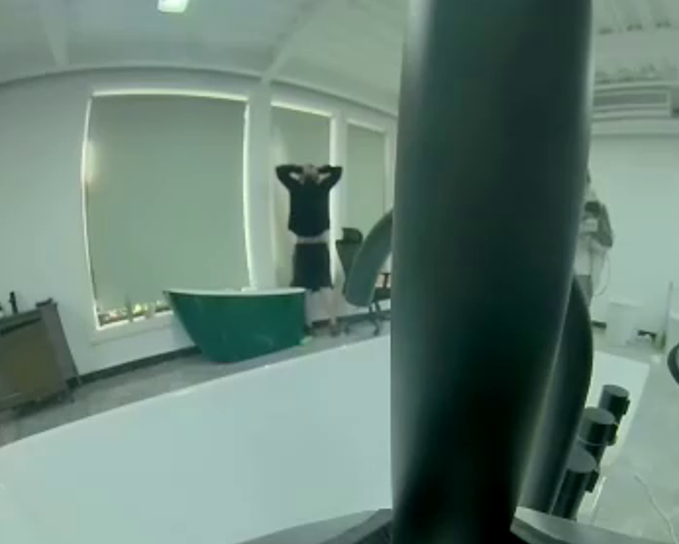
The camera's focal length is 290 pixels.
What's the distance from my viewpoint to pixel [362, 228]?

414 centimeters

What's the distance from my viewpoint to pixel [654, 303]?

235 centimeters

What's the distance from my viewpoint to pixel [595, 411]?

24 centimeters

